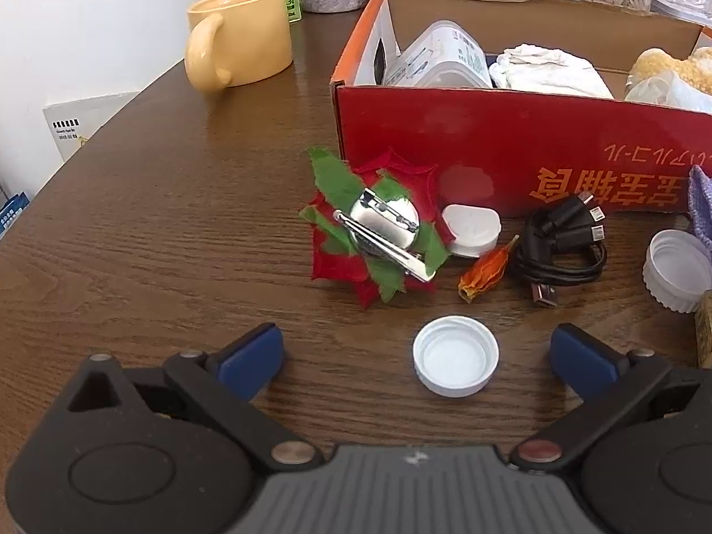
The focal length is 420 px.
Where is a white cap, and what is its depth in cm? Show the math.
Location: (456, 351)
Endpoints: (413, 356), (498, 356)
Size in pixels = 498 − 413 = 85 px
True size ≈ 3.0 cm
Depth = focal length × true size / size in pixels = 420 × 3.0 / 85 = 14.8 cm
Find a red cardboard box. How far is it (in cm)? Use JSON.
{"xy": [512, 153], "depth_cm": 17.6}
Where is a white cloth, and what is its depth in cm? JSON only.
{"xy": [534, 69], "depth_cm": 23.1}
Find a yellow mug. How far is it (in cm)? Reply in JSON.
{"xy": [240, 40], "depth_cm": 31.0}
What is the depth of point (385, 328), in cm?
16.1
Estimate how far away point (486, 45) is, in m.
0.357
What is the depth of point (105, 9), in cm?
60.8
